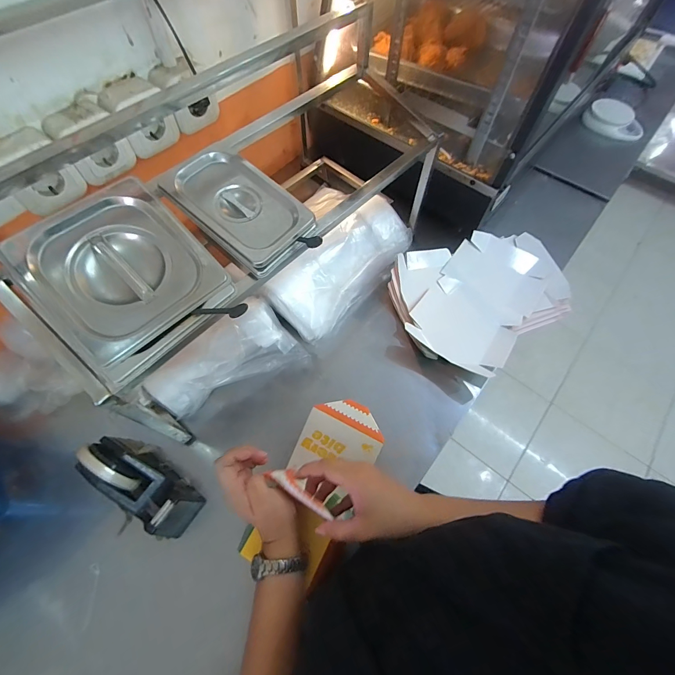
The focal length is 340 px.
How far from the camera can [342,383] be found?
60.3 cm

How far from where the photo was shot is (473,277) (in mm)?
662

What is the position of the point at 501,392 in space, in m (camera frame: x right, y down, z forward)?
(0.753, 0.255, 1.568)

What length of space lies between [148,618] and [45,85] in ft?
2.335

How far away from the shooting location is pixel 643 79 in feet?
3.275

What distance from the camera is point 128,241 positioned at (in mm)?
381

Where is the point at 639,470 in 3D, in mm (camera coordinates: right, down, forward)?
(1107, 489, 1249)

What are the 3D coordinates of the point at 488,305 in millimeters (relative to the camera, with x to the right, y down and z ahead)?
(287, -61, 648)

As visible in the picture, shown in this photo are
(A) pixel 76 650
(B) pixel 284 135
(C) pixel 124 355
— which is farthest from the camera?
(B) pixel 284 135

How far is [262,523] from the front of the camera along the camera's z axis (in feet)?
1.166

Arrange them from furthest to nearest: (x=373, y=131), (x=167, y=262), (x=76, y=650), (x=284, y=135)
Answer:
(x=284, y=135), (x=373, y=131), (x=76, y=650), (x=167, y=262)

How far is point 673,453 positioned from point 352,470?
1.821m

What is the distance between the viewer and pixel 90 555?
0.462 metres

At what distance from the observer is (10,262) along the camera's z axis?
35.4cm

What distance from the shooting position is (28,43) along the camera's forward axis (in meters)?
0.402

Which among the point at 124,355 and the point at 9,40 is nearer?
the point at 124,355

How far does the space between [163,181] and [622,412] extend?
1.966 metres

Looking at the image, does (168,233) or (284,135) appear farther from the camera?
(284,135)

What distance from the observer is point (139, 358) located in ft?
1.153

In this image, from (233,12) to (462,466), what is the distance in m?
1.409

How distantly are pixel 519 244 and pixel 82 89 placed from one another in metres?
0.764

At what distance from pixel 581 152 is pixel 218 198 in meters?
1.060

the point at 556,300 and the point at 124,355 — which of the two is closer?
the point at 124,355
